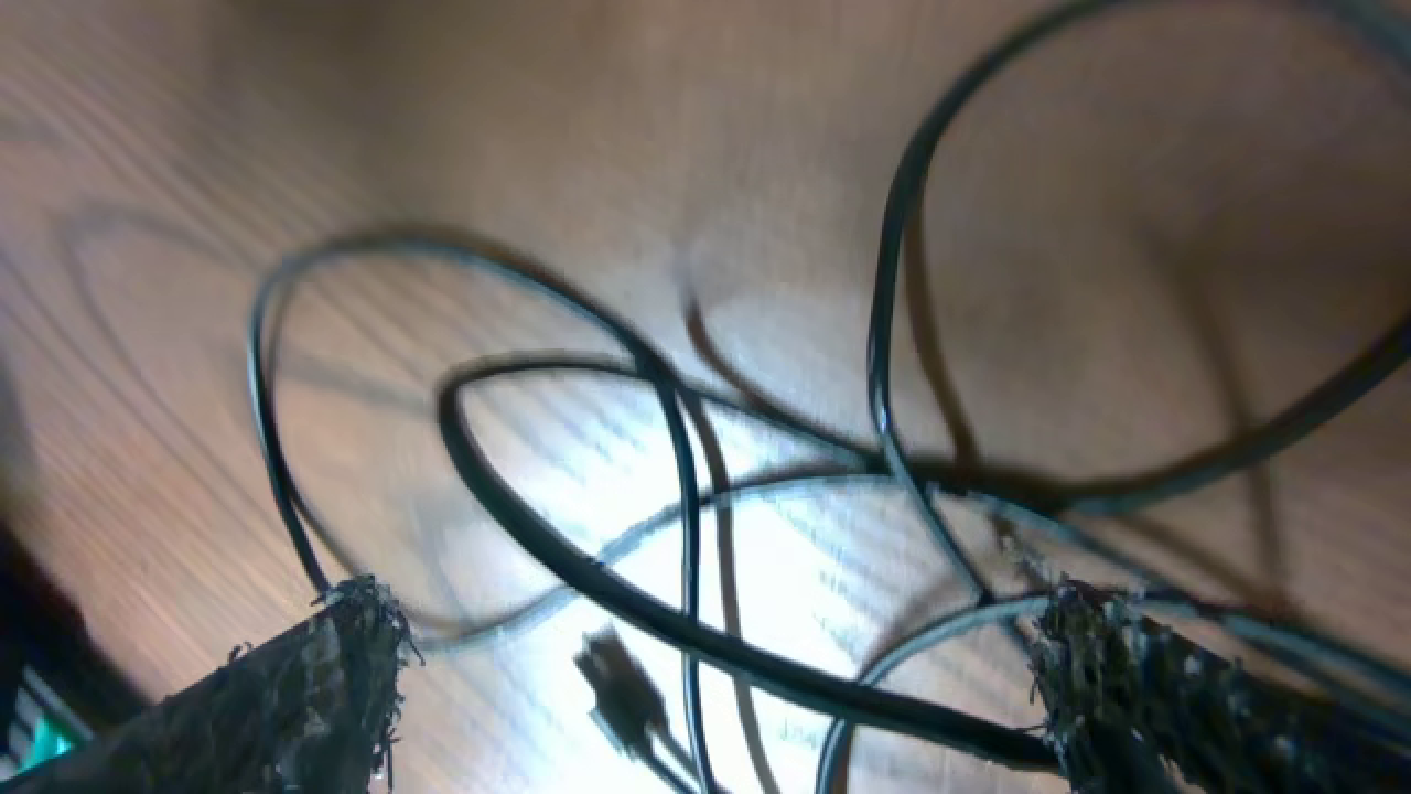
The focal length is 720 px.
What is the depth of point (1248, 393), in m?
0.15
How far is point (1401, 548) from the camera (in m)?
0.15
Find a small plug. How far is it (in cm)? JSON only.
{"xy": [629, 715], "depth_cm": 21.3}
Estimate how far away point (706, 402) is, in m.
0.20
